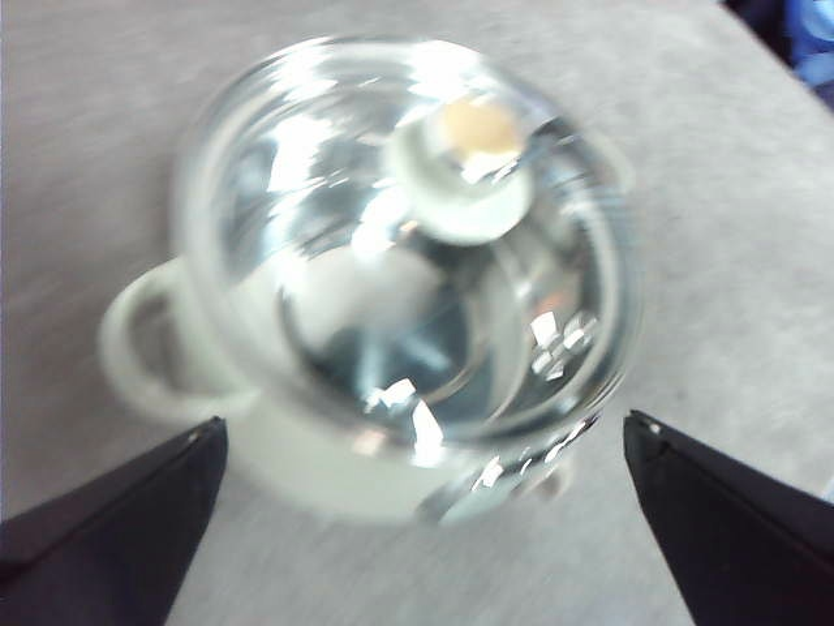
Operator: Robot, how far are your fingertips from the lid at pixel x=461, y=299?
(A) 2.648 meters (B) 0.612 meters (C) 0.294 meters (D) 1.273 meters
Robot: C
